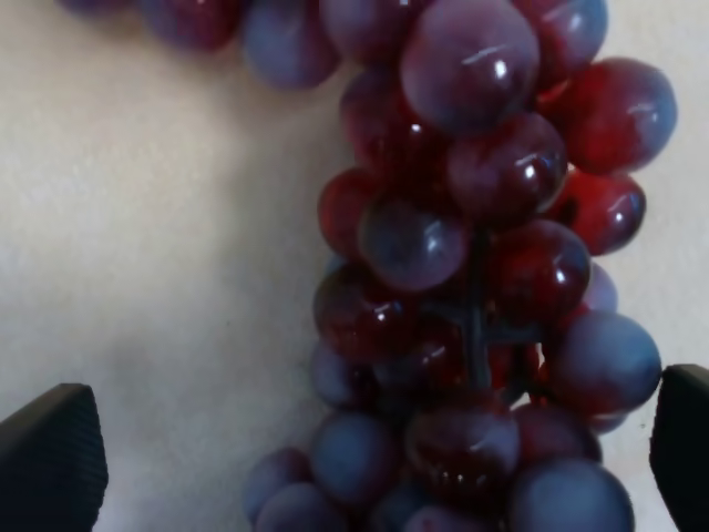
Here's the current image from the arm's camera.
<question>Need to know if the point at (x=373, y=30) is further from the camera than the point at (x=158, y=392).</question>
<answer>Nope</answer>
<question>What's the range from the camera to the point at (x=127, y=262), in centimetres?</question>
<answer>14.5 cm</answer>
<question>nearer the camera? the point at (x=195, y=407) or the point at (x=507, y=211)</question>
<answer>The point at (x=507, y=211)</answer>
<question>What is the distance between the camera and the point at (x=203, y=121), in centimetres?</question>
<answer>14.0 cm</answer>
<question>what is distance of the point at (x=125, y=42) to the camera
Use centimetres.</question>
<answer>13.6 cm</answer>
